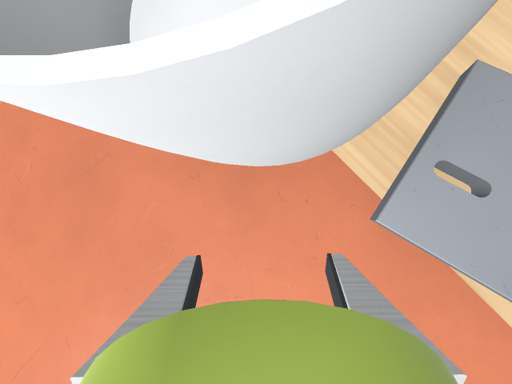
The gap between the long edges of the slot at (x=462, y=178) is 0.7 cm.
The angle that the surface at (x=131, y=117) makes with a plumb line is 0 degrees.
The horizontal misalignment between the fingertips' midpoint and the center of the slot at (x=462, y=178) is 8.6 cm.
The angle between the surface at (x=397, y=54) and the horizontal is 89 degrees.
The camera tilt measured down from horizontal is 77 degrees.
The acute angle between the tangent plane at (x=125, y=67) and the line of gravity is 90 degrees.
